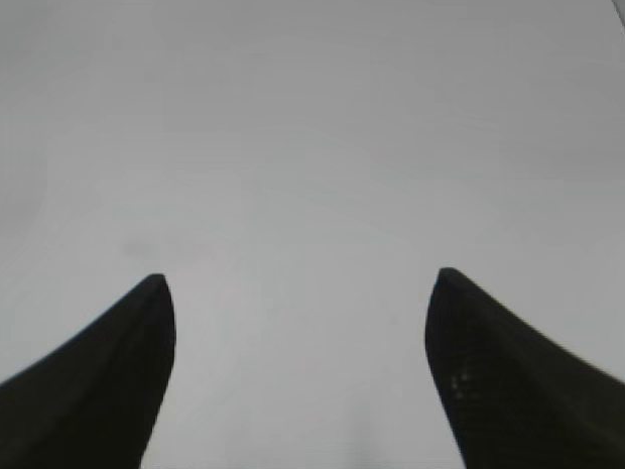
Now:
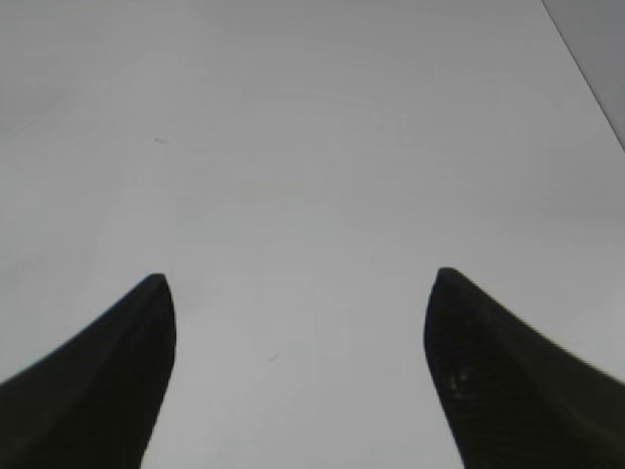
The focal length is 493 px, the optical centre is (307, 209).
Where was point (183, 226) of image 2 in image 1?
[173, 165]
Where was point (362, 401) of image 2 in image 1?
[362, 349]
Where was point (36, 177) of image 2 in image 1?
[12, 110]
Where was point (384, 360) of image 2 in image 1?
[386, 307]
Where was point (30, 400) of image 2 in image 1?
on the gripper
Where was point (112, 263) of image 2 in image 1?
[99, 206]
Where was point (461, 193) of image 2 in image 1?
[471, 127]
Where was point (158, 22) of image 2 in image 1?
out of view
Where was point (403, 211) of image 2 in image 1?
[409, 148]
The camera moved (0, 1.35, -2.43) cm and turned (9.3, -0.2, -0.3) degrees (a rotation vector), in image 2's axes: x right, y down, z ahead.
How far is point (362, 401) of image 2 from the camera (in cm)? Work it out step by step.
Match in image 1: (362, 349)
Lens distortion: small
Without the rotation = (362, 349) rotated by (-9.3, 0.2, 0.3) degrees = (366, 441)
Parallax in y = 441 - 401 = 40 px
Pixels from centre = 441 - 209 = 232 px
Depth = (focal length * move down - pixels from centre * move ahead) / parallax = (493 * 1.35 - 232 * (-2.43)) / 40 = (665.55 - (-563.76)) / 40 = 1229.31 / 40 = 30.7 cm
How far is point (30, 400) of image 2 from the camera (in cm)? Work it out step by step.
Match in image 1: it moves with the camera, so can't triangulate
Depth by eye ≈ 6.9 cm
